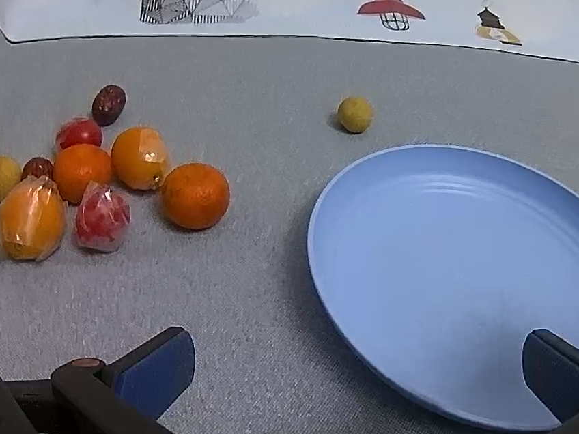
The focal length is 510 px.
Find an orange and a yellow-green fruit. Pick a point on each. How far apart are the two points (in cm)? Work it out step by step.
Orange: pixel (196, 190), depth ≈ 26.0 cm
Yellow-green fruit: pixel (3, 171), depth ≈ 24.2 cm
Gap across the image ≈ 12.3 cm
Depth gap = 26.0 - 24.2 = 1.8 cm
Distance = √(gap across the image² + depth gap²) = √(12.3² + 1.8²) = 12.4 cm
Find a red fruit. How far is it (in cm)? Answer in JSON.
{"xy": [78, 131], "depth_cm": 27.9}
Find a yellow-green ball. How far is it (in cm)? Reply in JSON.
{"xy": [356, 112], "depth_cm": 37.3}
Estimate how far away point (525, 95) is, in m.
0.485
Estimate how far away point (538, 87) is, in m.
0.506
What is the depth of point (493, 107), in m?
0.451
